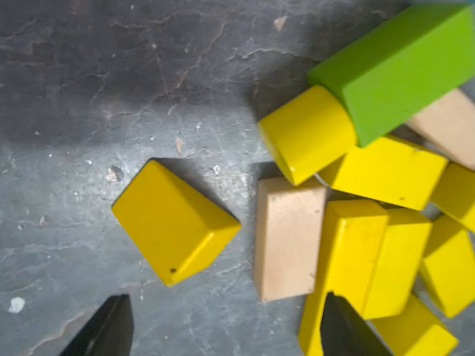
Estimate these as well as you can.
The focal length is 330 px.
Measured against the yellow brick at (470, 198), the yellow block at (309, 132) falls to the left in the image.
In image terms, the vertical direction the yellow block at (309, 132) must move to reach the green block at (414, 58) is up.
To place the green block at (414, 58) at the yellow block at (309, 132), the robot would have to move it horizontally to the left in the image.
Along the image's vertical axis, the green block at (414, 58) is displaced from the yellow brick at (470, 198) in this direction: up.
